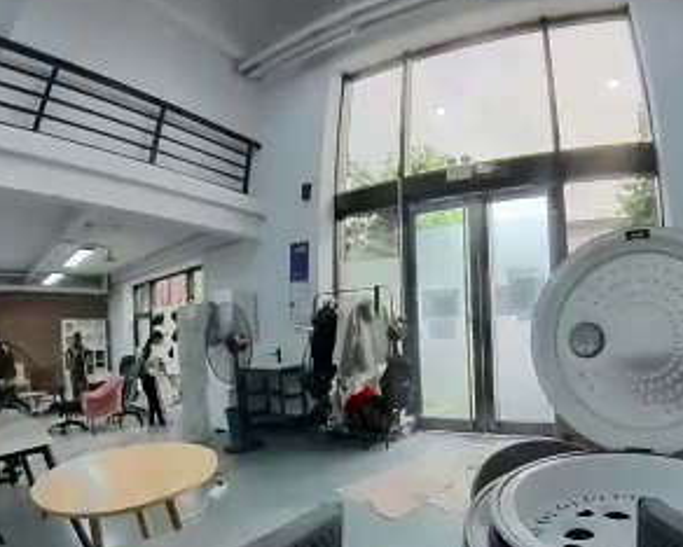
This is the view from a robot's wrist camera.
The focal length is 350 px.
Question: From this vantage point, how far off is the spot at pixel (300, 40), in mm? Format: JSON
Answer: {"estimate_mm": 5739}

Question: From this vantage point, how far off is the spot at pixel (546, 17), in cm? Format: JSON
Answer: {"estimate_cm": 385.0}

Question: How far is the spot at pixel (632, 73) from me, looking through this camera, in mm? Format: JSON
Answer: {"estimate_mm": 3050}

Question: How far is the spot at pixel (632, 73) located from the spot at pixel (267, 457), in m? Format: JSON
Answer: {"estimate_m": 6.106}

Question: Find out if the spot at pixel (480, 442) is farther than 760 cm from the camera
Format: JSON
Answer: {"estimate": false}

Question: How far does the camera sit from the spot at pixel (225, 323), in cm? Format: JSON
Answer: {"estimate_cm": 535.7}

